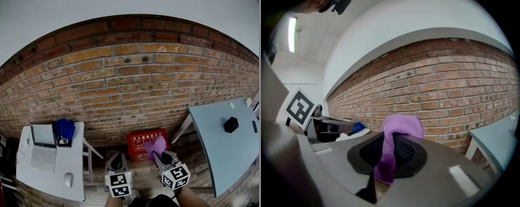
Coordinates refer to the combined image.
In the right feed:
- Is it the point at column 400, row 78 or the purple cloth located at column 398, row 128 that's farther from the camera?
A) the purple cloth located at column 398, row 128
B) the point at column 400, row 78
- B
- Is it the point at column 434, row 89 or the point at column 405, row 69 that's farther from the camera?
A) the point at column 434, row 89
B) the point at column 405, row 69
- B
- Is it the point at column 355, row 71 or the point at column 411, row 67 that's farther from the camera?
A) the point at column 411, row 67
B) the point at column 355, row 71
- B
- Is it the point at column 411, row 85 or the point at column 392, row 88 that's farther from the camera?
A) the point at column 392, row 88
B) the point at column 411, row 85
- A
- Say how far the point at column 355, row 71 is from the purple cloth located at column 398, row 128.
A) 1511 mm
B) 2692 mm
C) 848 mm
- C
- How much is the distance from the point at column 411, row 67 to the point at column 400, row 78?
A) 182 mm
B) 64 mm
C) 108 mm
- C
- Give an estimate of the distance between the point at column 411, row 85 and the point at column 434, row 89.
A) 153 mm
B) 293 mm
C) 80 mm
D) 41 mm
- A
